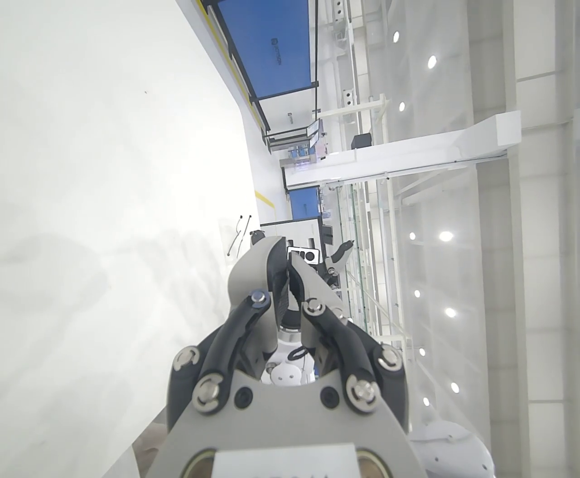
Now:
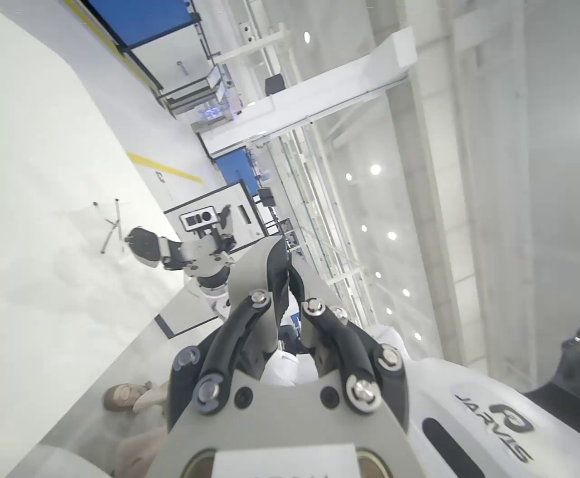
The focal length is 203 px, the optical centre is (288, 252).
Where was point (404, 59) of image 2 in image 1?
[505, 138]
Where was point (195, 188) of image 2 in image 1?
[269, 211]
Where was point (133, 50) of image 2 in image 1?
[260, 101]
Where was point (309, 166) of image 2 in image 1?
[372, 215]
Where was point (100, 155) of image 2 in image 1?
[240, 178]
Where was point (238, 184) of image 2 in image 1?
[316, 220]
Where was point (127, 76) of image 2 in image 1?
[247, 116]
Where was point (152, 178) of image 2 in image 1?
hidden
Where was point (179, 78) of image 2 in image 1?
[285, 125]
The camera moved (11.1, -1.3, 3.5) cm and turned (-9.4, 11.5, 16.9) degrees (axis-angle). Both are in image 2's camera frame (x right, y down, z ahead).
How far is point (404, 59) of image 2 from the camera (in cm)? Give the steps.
In image 1: (505, 138)
Lens distortion: small
Without the rotation = (505, 138) rotated by (9.4, -11.5, -16.9) degrees = (410, 60)
Disparity in x = 410 − 404 = 6 px, too small to triangulate
Estimated depth ≈ 226.7 cm
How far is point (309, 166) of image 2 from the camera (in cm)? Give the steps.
In image 1: (372, 215)
Lens distortion: small
Without the rotation = (372, 215) rotated by (9.4, -11.5, -16.9) degrees = (312, 165)
Disparity in x = 312 − 309 = 3 px, too small to triangulate
Estimated depth ≈ 492.0 cm
